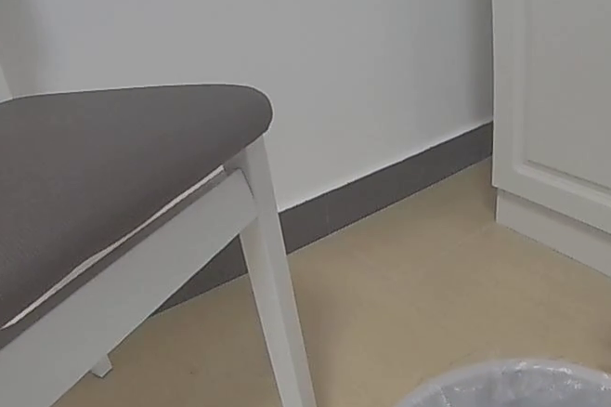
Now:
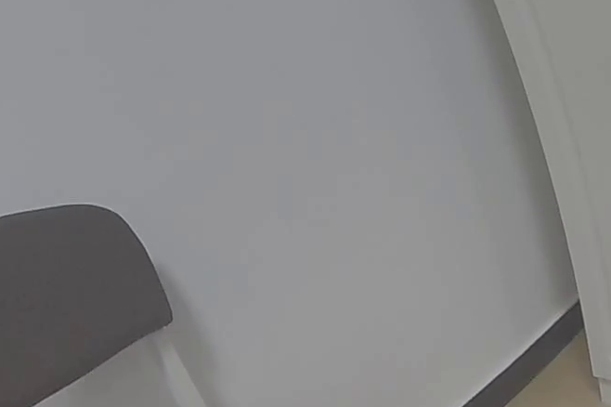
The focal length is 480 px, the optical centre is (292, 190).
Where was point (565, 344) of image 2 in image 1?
[471, 162]
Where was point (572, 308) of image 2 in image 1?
[486, 123]
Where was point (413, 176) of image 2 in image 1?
out of view
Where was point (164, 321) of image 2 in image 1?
out of view
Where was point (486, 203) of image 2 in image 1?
out of view
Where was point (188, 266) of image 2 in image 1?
out of view
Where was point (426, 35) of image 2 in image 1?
out of view
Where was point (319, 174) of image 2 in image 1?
out of view
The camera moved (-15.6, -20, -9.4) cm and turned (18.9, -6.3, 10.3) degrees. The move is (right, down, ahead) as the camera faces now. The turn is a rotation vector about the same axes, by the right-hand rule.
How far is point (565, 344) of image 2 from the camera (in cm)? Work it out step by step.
In image 1: (471, 162)
Lens distortion: too large to triangulate
Estimated depth ≈ 114.3 cm
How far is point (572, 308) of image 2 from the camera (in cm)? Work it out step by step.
In image 1: (486, 123)
Lens distortion: too large to triangulate
Estimated depth ≈ 116.2 cm
